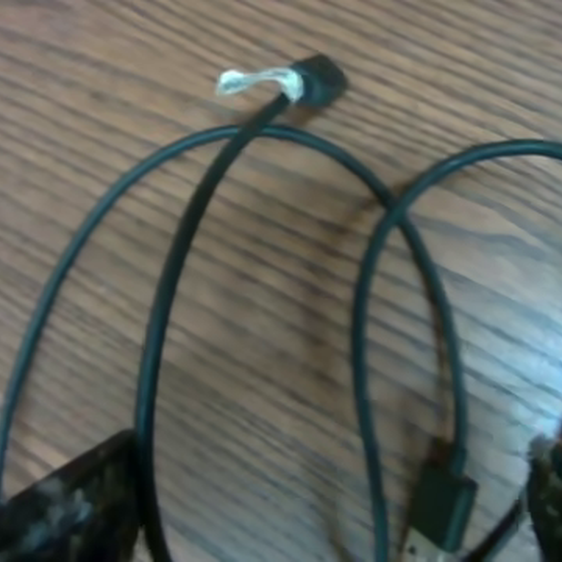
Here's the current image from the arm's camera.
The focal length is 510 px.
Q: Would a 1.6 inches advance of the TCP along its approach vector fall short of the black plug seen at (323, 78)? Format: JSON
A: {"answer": true}
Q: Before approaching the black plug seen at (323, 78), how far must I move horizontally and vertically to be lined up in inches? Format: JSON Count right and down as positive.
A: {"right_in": -0.2, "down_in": -2.4}
